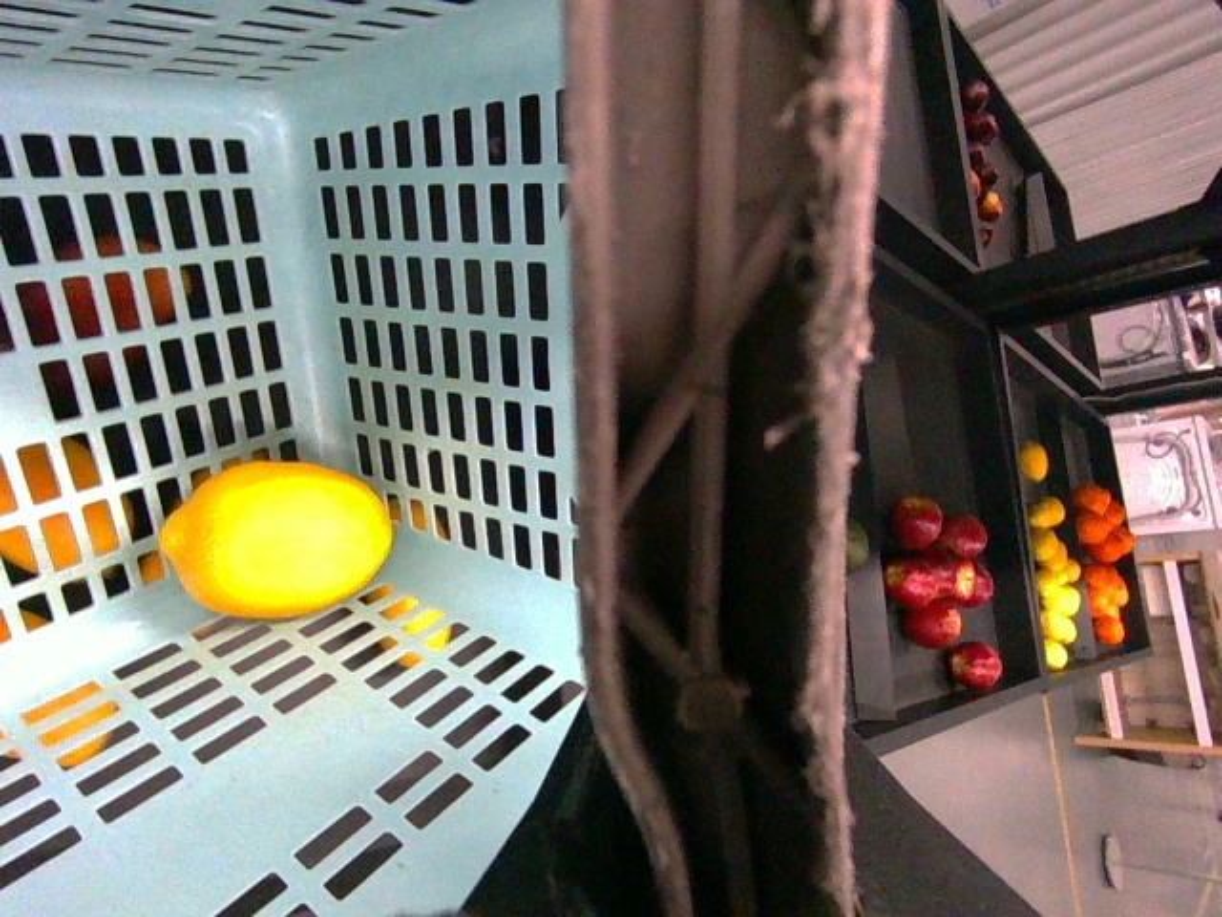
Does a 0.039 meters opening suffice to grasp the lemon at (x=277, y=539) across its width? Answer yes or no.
No.
